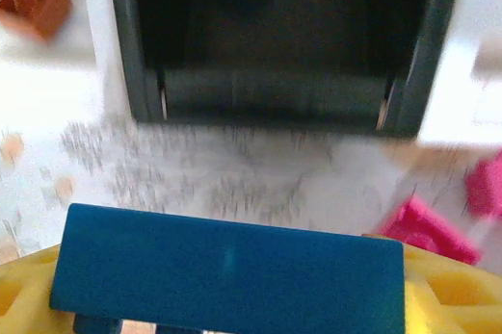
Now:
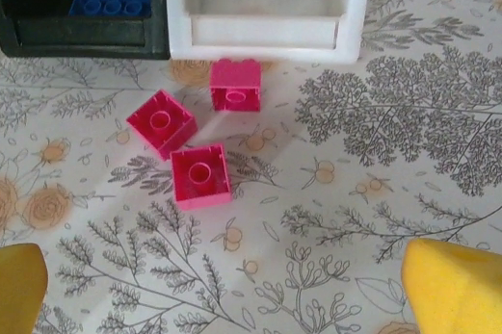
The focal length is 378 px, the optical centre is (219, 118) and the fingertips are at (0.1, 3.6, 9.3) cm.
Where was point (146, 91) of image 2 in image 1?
[347, 176]
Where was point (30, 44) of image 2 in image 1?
[179, 111]
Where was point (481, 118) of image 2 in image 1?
out of view
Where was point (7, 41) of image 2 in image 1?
[144, 105]
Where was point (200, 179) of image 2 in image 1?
out of view
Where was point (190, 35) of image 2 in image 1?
[471, 108]
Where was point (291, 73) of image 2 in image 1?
out of view
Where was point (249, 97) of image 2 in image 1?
out of view
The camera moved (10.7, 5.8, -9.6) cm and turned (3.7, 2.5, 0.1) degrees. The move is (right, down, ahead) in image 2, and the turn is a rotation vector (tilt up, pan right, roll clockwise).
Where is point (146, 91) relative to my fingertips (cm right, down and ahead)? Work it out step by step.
In image 1: (347, 176)
Lens distortion: small
Corrected for the turn = (347, 176) rotated by (-3.7, -2.5, -0.1) degrees = (330, 200)
Shift in x = 330 - 146 = 184 px
Pixels from centre = 330 - 219 = 111 px
Depth = (focal length * move right - pixels from centre * move ahead) / shift = (378 * 10.7 - 111 * (-9.6)) / 184 = (4044.6 - (-1065.6)) / 184 = 5110.2 / 184 = 27.8 cm
Right of the camera = (x - centre x) * depth / focal length = (146 - 219) * 27.8 / 378 = -5.4 cm
Down from the camera = (y - centre y) * depth / focal length = (91 - 118) * 27.8 / 378 = -2.0 cm
From the fingertips = (right, down, depth) - fingertips = (-5.4, -2.0, 27.8) - (0.1, 3.6, 9.3) = (-5.5, -5.6, 18.5) cm
Is that point where the fingertips would close? no
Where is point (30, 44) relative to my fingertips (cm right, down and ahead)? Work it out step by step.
In image 1: (179, 111)
Lens distortion: small
Corrected for the turn = (179, 111) rotated by (-3.7, -2.5, -0.1) degrees = (162, 136)
Shift in x = 162 - 30 = 132 px
Pixels from centre = 162 - 219 = -57 px
Depth = (focal length * move right - pixels from centre * move ahead) / shift = (378 * 10.7 - (-57) * (-9.6)) / 132 = (4044.6 - 547.2) / 132 = 3497.4 / 132 = 26.5 cm
Right of the camera: about -13.5 cm
Down from the camera: about -5.2 cm
From the fingertips = (right, down, depth) - fingertips = (-13.5, -5.2, 26.5) - (0.1, 3.6, 9.3) = (-13.6, -8.8, 17.2) cm
Is that point where the fingertips would close? no
